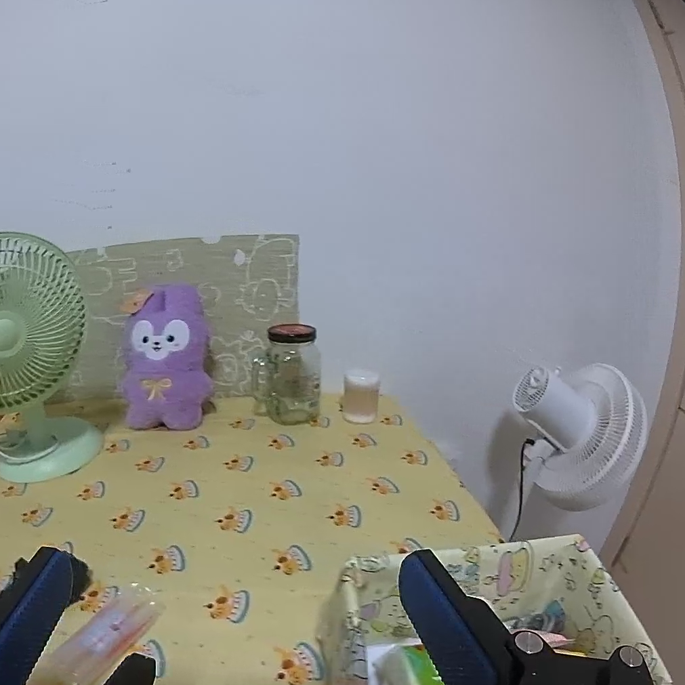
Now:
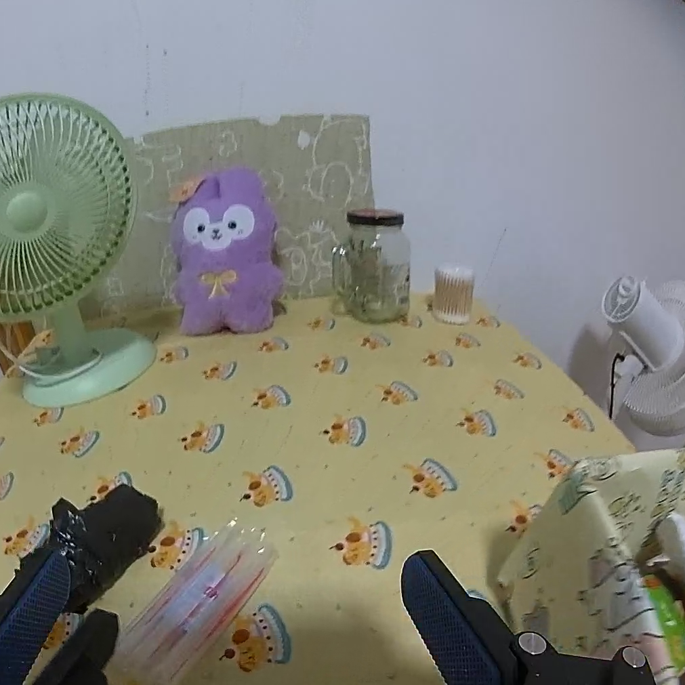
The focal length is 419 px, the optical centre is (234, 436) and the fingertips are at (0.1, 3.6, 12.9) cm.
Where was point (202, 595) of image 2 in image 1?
[109, 629]
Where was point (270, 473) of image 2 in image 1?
[171, 550]
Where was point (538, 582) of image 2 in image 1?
[329, 639]
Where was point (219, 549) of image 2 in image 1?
[123, 600]
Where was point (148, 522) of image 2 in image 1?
[81, 579]
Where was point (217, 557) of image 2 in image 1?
[121, 606]
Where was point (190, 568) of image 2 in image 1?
[103, 612]
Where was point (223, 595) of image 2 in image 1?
[122, 630]
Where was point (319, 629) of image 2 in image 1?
[186, 659]
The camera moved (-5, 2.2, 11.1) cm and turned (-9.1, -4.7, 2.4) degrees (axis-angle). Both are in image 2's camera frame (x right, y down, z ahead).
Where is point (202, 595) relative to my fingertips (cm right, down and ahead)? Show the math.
In image 1: (109, 629)
Lens distortion: too large to triangulate
Estimated depth ≈ 20.9 cm
Right of the camera ≈ -1.7 cm
Down from the camera ≈ 8.4 cm
From the fingertips = (right, down, depth) - fingertips = (-1.7, 8.4, 20.9) - (0.1, 3.6, 12.9) = (-1.8, 4.8, 8.0) cm
Between the fingers? no
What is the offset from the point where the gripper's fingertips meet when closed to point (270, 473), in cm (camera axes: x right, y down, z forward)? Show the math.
In image 1: (171, 550)
Lens distortion: small
Without the rotation = (171, 550) rotated by (9.1, 4.7, -2.4) degrees = (210, 482)
Disparity in x = 210 - 270 = -60 px
Pixels from centre = 210 - 234 = -24 px
Depth = (focal length · move right - pixels from centre · move ahead) / disparity = (419 · (-5) - (-24) · 11.1) / (-60) = (-2095 - (-266.4)) / (-60) = -1828.6 / (-60) = 30.5 cm
Right of the camera = (x - centre x) · depth / focal length = (270 - 234) · 30.5 / 419 = 2.6 cm
Down from the camera = (y - centre y) · depth / focal length = (473 - 436) · 30.5 / 419 = 2.7 cm
From the fingertips = (right, down, depth) - fingertips = (2.6, 2.7, 30.5) - (0.1, 3.6, 12.9) = (2.5, -0.9, 17.6) cm
Between the fingers? no
